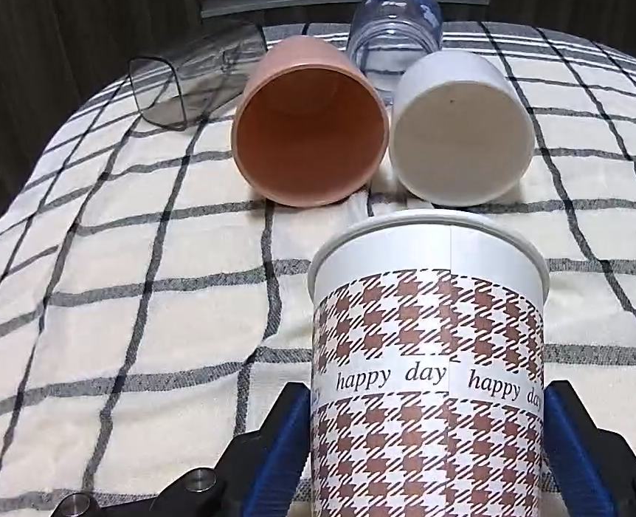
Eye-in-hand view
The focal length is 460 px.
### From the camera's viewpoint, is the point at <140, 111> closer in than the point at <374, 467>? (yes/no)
no

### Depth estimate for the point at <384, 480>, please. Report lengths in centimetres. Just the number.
8.2

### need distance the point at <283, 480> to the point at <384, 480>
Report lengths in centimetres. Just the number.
2.3

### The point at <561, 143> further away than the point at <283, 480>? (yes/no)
yes

